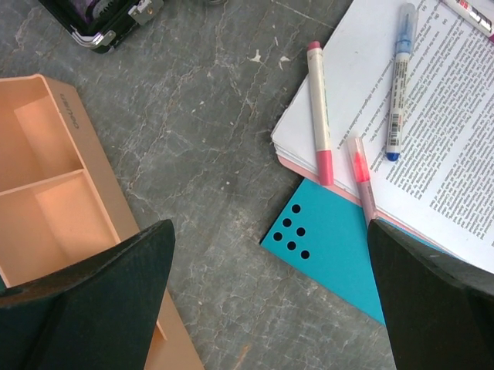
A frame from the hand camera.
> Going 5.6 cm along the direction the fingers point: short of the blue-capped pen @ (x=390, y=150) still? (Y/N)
Y
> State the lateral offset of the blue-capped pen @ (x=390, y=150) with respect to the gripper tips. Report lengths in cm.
It comes to 10.3 cm right.
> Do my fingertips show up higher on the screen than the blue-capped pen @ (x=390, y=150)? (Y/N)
N.
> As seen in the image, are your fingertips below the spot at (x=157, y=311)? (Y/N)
N.
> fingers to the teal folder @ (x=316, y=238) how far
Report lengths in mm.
About 160 mm.
